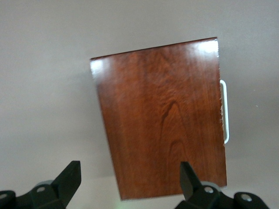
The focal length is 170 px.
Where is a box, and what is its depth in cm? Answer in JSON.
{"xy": [161, 117], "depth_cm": 36.6}
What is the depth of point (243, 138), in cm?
59.0
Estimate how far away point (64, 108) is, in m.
0.59
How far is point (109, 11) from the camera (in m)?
0.52
